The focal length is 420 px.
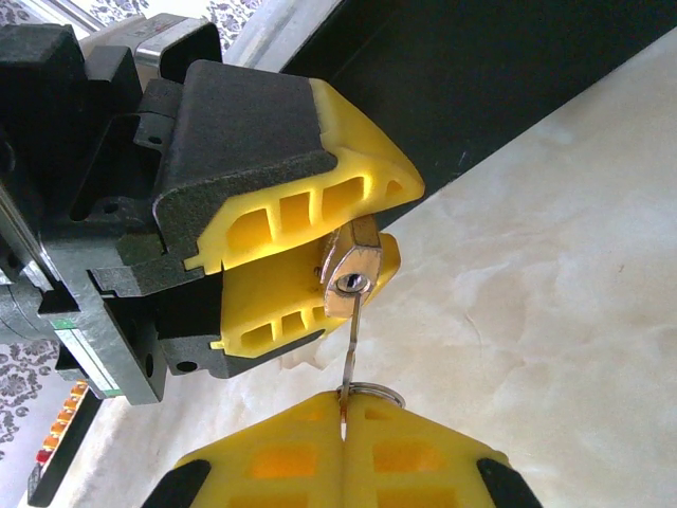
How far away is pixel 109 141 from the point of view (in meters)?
0.09

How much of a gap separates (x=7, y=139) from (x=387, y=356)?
0.14 metres

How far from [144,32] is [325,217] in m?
0.10

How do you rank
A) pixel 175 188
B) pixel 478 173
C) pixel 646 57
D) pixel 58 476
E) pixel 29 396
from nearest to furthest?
pixel 175 188 → pixel 646 57 → pixel 478 173 → pixel 58 476 → pixel 29 396

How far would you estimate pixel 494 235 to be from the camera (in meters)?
0.15

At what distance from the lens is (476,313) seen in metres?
0.14

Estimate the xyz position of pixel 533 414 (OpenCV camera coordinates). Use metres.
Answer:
(0.054, 0.043, 0.114)

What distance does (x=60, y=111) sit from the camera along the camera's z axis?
81 mm

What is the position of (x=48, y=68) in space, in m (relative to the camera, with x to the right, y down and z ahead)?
(-0.054, -0.036, 0.077)

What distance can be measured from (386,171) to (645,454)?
0.09m

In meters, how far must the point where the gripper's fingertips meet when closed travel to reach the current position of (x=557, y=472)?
0.06

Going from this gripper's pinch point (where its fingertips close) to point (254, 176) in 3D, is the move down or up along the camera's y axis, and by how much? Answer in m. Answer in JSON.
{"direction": "up", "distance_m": 0.052}

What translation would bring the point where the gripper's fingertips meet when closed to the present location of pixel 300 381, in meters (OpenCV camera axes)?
(-0.019, 0.024, 0.106)

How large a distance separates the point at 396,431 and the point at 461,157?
5.25 inches

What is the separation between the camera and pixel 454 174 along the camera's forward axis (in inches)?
7.15

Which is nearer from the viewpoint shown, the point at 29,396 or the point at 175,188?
the point at 175,188

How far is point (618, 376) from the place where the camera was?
10.3 centimetres

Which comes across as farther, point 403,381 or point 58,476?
point 58,476

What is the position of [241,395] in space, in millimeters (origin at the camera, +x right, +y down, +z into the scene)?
(-55, 77, 235)

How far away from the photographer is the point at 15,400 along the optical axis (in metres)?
0.59

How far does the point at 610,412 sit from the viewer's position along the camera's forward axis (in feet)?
0.33

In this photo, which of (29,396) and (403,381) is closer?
(403,381)

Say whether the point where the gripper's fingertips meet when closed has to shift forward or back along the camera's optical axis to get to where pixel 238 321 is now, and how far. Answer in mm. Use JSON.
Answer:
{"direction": "forward", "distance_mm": 22}

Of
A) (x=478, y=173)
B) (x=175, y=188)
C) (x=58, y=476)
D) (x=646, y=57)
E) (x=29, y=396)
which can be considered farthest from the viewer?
(x=29, y=396)

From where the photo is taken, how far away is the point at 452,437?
70 millimetres

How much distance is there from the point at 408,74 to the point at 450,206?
2.23 inches

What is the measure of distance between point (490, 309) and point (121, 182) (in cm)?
11.5
